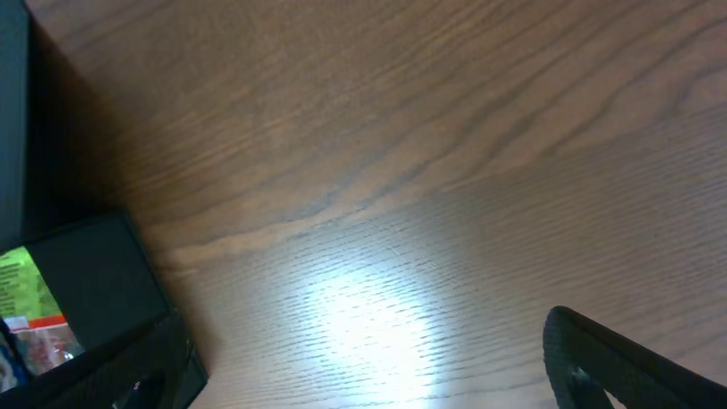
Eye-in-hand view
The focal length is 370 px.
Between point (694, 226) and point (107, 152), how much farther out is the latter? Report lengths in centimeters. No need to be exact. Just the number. 8
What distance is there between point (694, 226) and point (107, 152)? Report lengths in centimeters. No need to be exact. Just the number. 43
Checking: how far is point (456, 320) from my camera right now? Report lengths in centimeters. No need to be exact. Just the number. 28
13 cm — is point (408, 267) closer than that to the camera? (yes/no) No
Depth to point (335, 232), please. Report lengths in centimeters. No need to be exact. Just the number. 28
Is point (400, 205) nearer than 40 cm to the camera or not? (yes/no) Yes
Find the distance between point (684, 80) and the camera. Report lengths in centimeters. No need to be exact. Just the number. 21
